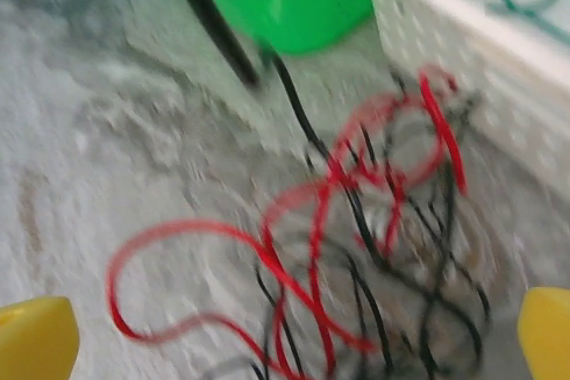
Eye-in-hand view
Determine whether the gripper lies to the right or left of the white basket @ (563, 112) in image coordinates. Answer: Left.
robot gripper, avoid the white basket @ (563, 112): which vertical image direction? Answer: Down.
